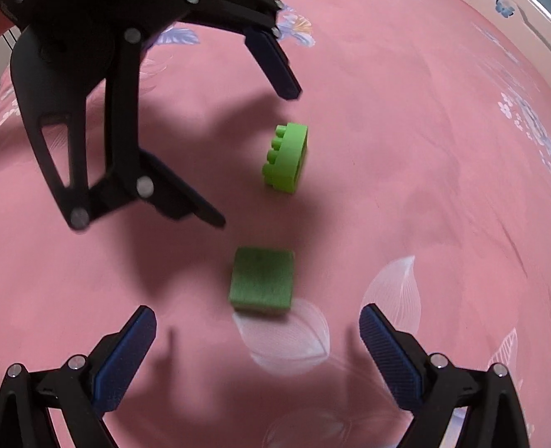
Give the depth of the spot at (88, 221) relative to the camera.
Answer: The estimated depth of the spot at (88, 221) from the camera is 7.4 cm.
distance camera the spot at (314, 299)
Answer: The camera is separated from the spot at (314, 299) by 14.1 cm.
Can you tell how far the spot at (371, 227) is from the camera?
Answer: The estimated depth of the spot at (371, 227) from the camera is 15.9 cm.
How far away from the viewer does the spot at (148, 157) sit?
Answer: Looking through the camera, the spot at (148, 157) is about 8.7 cm away.
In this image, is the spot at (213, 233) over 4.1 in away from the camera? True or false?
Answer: true
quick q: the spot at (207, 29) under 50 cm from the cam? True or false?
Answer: true
